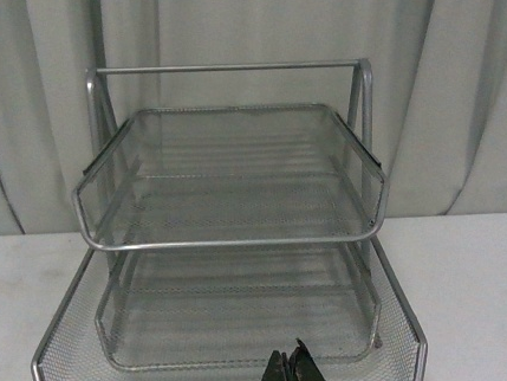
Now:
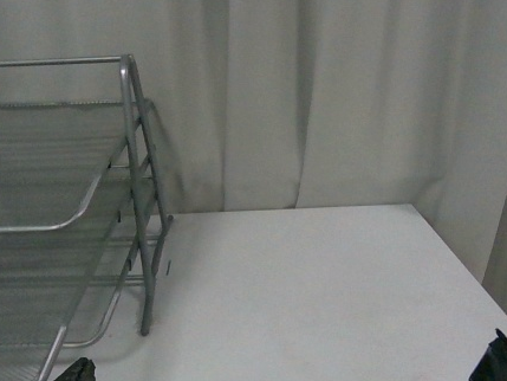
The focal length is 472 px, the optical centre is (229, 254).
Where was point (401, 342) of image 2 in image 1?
hidden
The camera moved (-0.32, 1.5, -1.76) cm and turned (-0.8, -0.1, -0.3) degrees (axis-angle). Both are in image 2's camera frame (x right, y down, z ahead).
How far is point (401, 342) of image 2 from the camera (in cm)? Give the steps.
In image 1: hidden, so can't triangulate
Depth by eye ~ 49.0 cm
